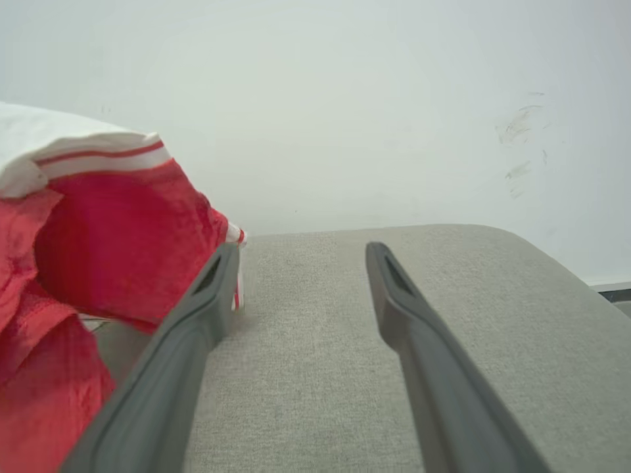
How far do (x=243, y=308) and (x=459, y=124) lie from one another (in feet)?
1.68

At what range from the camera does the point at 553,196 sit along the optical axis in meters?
0.67

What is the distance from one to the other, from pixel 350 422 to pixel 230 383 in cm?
9.5

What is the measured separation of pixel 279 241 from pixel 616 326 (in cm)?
38.3

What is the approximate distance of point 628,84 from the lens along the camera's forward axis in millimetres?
583

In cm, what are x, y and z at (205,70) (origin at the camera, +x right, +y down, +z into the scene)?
(-18.3, -27.7, 52.1)

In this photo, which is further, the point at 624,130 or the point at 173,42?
the point at 624,130

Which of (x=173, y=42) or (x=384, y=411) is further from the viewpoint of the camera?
(x=173, y=42)

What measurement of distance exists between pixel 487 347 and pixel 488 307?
0.186 feet

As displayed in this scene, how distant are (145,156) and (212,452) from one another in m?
0.19

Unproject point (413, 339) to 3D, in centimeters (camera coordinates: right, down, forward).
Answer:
(2.2, 2.3, 7.4)

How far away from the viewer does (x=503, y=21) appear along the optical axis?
20.70 inches

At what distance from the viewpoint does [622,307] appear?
0.79 metres

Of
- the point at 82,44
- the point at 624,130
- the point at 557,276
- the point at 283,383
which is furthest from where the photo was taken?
the point at 624,130

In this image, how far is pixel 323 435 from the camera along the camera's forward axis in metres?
0.22

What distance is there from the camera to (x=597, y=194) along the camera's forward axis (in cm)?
68.0

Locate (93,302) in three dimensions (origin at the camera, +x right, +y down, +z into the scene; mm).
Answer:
(-159, 47, 219)

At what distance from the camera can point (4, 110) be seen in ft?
0.52

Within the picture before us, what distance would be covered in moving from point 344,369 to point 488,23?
58.9 centimetres

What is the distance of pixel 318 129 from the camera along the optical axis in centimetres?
57.7

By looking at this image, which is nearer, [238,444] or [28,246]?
[28,246]

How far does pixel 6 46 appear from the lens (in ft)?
1.57

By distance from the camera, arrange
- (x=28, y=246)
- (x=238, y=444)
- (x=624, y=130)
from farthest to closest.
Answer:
(x=624, y=130) → (x=238, y=444) → (x=28, y=246)
